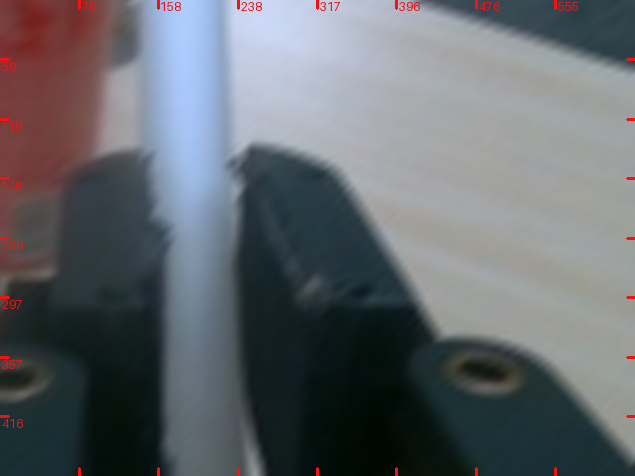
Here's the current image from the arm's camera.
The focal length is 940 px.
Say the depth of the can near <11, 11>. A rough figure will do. That's 20 centimeters.
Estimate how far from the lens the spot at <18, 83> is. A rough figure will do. 22 centimeters, roughly.
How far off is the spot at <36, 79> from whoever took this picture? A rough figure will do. Somewhere near 22 centimeters.
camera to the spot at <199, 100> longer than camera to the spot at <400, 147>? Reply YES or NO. NO.
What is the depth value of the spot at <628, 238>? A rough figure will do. I'd say 37 centimeters.
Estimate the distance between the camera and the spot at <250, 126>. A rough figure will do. Depth: 36 centimeters.
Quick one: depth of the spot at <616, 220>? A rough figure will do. Its depth is about 38 centimeters.
